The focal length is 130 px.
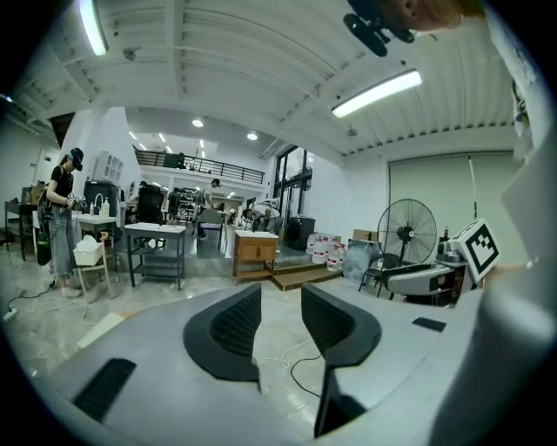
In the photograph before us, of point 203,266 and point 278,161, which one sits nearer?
point 203,266

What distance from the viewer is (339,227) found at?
3.428 metres

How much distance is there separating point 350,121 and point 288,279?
9.777ft

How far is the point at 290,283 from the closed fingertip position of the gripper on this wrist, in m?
1.974

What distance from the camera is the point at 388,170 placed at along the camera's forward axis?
2458mm

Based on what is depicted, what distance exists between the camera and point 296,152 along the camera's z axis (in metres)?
5.813

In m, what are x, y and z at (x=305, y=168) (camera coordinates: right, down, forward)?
(0.975, -2.198, 5.199)

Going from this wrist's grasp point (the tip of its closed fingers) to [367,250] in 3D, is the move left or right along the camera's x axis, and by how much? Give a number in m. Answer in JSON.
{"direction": "right", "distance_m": 1.568}

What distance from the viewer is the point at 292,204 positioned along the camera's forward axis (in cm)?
580.1

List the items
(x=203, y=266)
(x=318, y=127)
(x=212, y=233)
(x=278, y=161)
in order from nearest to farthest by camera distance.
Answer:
(x=203, y=266) → (x=318, y=127) → (x=212, y=233) → (x=278, y=161)

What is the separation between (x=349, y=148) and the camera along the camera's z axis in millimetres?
2813

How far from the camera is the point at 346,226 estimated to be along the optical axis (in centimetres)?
325.1

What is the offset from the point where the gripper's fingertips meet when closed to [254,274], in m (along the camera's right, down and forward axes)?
(-0.456, 0.808, 1.875)

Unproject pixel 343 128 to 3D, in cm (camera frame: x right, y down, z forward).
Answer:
(119.8, -183.1, 213.0)

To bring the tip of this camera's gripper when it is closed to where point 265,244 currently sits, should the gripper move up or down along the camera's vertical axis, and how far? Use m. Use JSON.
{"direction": "down", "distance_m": 0.296}

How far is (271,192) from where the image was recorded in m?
7.217

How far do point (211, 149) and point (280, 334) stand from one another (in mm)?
8716

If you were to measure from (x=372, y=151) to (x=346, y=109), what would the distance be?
177.6cm

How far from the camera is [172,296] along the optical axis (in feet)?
3.805

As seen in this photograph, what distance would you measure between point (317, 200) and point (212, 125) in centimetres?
636.0

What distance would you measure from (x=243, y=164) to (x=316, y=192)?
17.944 ft

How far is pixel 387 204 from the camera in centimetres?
246.5

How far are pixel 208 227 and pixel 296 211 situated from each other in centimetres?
379.2

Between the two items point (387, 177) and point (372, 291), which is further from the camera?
point (387, 177)

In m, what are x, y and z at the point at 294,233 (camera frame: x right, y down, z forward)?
(0.324, 0.318, 3.480)

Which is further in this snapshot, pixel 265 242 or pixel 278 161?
pixel 278 161

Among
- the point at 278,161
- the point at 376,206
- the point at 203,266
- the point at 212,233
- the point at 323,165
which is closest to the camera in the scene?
the point at 203,266
